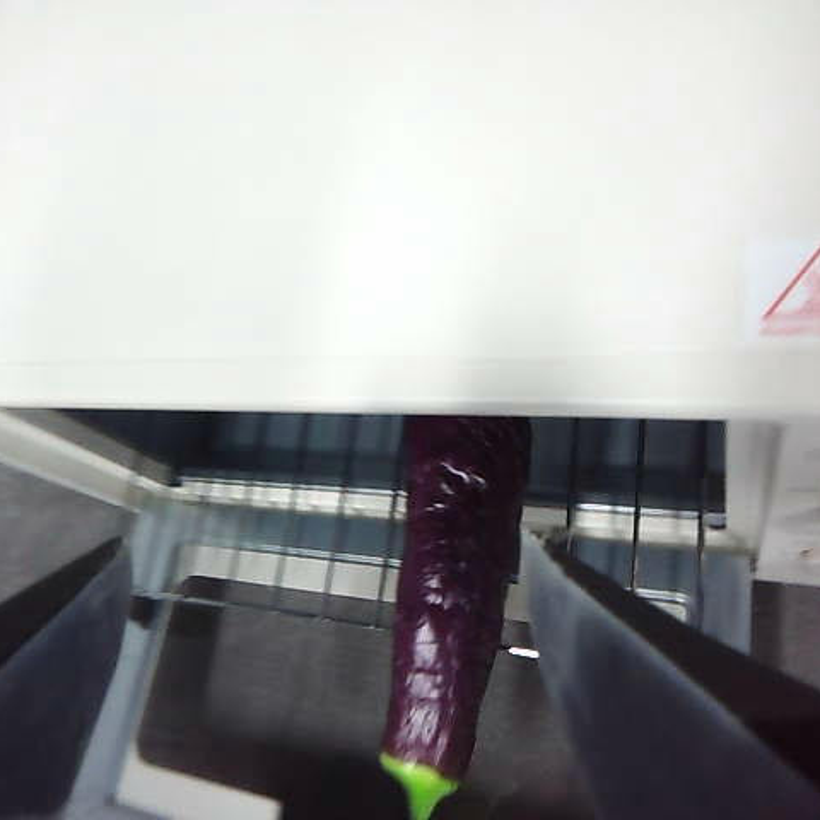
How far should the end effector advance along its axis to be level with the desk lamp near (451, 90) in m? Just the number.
no desk lamp in view
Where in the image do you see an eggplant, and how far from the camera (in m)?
(458, 566), 0.252m
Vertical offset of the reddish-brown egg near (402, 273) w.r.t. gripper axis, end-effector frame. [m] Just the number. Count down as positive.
reddish-brown egg not found
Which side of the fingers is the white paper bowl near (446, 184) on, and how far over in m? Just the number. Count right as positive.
not in frame
